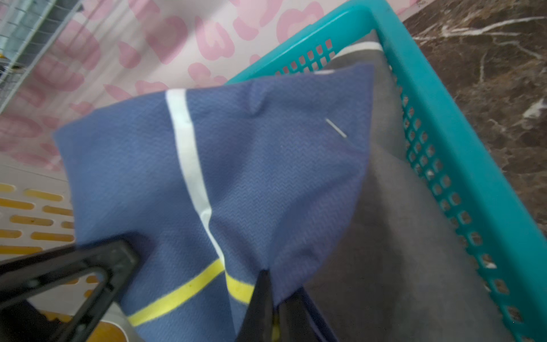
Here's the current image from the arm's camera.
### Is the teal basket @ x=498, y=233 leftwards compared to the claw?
no

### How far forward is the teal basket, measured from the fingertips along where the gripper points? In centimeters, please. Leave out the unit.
0.6

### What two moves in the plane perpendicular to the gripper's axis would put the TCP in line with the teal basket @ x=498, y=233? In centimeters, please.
right: 10.5, up: 2.4

